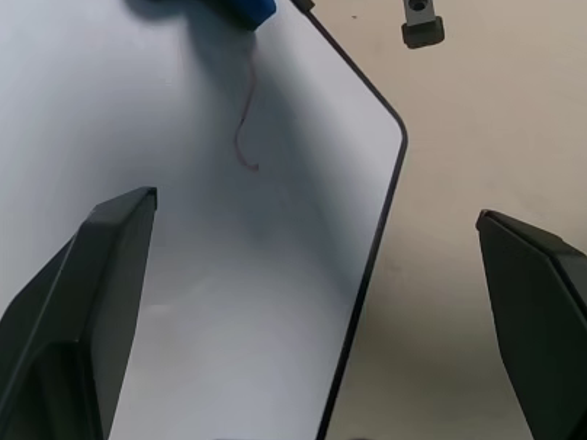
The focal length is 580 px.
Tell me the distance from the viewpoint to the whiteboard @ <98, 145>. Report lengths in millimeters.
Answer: 242
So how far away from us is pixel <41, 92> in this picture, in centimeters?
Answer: 23.1
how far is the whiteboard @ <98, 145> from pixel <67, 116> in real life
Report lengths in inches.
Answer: 0.7
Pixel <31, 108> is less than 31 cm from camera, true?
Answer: yep
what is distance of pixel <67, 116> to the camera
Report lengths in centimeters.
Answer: 23.6
